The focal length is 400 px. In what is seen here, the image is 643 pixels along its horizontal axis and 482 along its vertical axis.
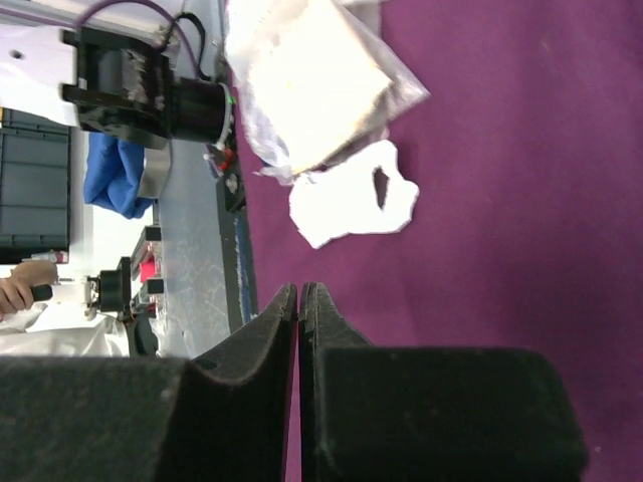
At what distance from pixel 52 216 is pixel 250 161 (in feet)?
6.562

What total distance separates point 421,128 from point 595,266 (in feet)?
0.327

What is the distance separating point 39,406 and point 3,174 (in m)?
2.375

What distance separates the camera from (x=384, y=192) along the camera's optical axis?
0.206 metres

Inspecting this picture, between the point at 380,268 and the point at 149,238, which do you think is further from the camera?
the point at 149,238

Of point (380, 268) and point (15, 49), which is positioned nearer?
point (380, 268)

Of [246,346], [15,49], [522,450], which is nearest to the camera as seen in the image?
[522,450]

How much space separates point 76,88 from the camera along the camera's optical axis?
1.007 feet

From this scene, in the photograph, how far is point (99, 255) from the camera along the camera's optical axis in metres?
2.009

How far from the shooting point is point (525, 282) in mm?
147

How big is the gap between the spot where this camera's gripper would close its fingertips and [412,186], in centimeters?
8.3

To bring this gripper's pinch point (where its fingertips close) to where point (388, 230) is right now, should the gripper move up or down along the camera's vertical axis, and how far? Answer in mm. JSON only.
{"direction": "up", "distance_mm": 24}

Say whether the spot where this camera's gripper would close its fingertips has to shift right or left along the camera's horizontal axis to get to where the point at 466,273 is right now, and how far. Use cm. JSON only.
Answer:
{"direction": "right", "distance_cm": 7.0}

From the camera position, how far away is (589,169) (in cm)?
12.9

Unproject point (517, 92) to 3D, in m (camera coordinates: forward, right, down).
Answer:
(0.150, 0.075, -0.058)

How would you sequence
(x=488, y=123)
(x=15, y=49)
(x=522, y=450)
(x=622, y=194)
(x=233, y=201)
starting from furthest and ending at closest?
(x=233, y=201) → (x=15, y=49) → (x=488, y=123) → (x=622, y=194) → (x=522, y=450)

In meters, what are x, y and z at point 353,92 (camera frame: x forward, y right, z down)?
(0.208, 0.016, -0.080)

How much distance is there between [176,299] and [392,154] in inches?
22.85

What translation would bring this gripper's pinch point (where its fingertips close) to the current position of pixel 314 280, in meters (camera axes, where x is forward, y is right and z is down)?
(0.127, 0.003, 0.008)

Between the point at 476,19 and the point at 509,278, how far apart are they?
109 millimetres

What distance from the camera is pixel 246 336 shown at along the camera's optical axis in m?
0.089

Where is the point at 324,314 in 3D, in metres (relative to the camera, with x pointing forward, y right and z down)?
(0.104, 0.000, 0.018)

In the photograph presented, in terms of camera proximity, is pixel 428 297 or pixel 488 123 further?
pixel 428 297

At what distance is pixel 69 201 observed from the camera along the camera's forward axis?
1.977 metres

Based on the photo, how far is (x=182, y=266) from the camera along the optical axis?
0.642 metres

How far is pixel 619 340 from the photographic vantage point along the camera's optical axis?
122 mm

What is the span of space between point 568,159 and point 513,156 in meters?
0.021
